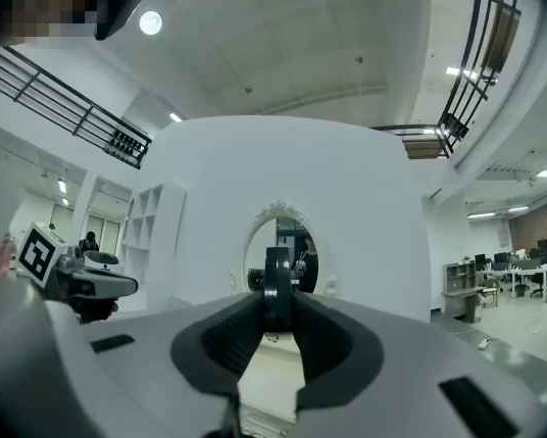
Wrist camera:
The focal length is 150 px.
Which one's further back, pixel [261, 237] or pixel [210, 229]? Pixel [210, 229] is deeper.
What's the distance to pixel [242, 174] from the camera position? Its depth is about 120.0 cm.
Report the depth value at pixel [211, 91]. I'd say 388.1 cm.
From this vantage point, how far off is pixel [314, 90]? Approximately 369.1 cm.
What is the Euclidean distance between pixel [171, 227] and pixel [314, 90]? About 504.7 cm apart.
How much distance separates the camera from pixel [299, 312]? That's 9.4 cm.
Camera-to-pixel [171, 227] range? 132.1 cm or so.
I'm wondering how far pixel [261, 237] is from pixel [210, 229]. I get 47.5 cm.
